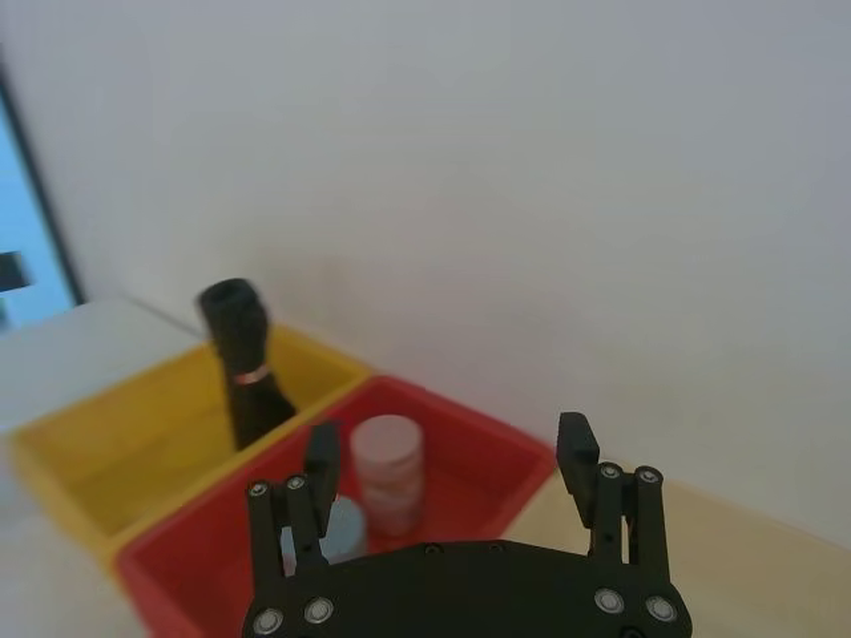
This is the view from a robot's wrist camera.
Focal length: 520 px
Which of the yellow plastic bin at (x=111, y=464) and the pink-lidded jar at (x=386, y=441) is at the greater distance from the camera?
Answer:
That's the yellow plastic bin.
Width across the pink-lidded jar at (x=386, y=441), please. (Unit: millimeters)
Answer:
Around 46 mm across.
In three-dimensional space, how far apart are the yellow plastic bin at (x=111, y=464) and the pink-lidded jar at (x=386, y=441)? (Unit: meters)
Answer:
0.274 m or so.
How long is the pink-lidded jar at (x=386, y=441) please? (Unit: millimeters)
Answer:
Around 87 mm long.
